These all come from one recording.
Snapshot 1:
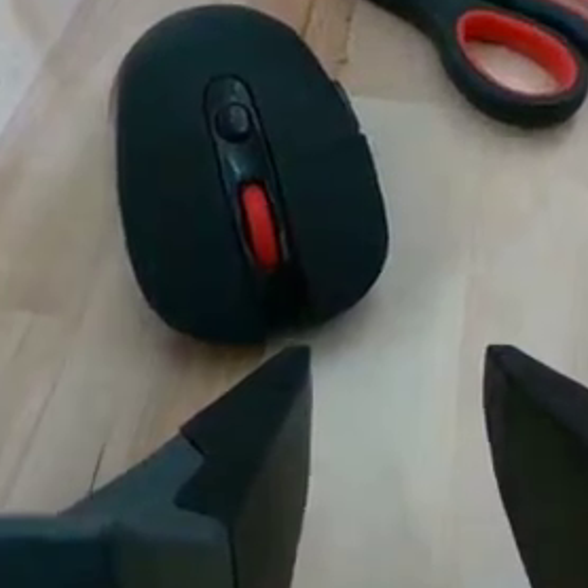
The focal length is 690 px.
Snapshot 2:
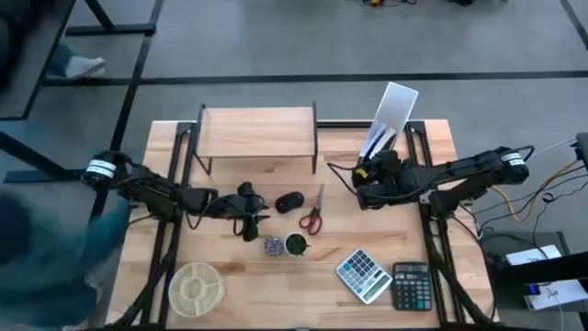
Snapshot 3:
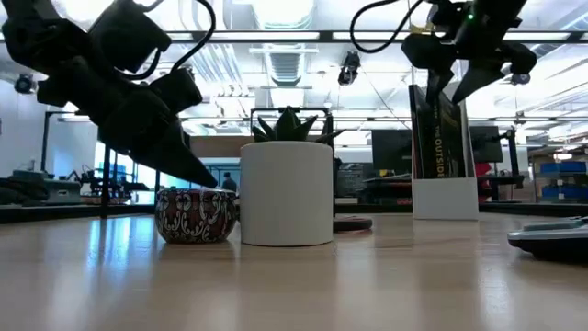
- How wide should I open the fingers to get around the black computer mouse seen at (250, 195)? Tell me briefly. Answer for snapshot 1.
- To grasp the black computer mouse seen at (250, 195), the gripper must open about 5.9 cm.
